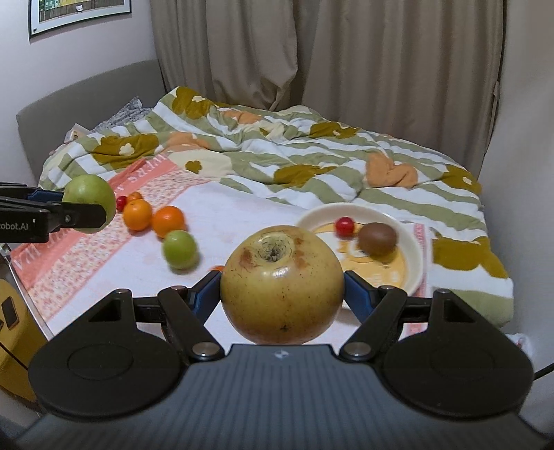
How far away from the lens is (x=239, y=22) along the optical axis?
1161mm

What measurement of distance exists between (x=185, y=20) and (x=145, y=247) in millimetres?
1638

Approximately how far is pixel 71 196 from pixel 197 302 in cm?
15.3

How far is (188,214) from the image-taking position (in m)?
0.449

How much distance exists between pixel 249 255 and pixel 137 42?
193.7cm

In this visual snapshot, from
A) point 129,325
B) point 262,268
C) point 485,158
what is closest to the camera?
point 129,325

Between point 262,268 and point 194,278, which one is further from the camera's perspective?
point 194,278

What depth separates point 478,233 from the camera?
0.619 m

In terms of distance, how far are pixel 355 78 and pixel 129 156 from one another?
121.9 centimetres

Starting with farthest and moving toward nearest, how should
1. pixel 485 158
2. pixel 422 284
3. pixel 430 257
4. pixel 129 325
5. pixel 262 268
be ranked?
1. pixel 485 158
2. pixel 430 257
3. pixel 422 284
4. pixel 262 268
5. pixel 129 325

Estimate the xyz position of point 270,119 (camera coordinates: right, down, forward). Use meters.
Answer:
(-0.049, -0.474, 1.261)

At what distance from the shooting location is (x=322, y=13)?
1.034 metres

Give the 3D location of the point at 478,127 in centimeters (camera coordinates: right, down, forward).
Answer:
(103.6, -44.6, 100.5)

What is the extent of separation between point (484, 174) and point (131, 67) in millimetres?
2167

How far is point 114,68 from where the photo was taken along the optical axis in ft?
3.928

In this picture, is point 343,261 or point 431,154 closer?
point 343,261

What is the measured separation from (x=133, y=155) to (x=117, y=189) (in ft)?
2.054

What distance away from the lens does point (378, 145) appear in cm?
105.0

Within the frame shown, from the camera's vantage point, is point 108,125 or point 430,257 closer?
point 430,257

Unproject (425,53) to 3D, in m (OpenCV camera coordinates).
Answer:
(0.730, -0.806, 0.973)

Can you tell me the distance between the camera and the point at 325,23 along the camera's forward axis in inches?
42.21

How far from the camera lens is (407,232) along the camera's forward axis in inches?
14.40

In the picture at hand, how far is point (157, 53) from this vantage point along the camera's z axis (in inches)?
56.86
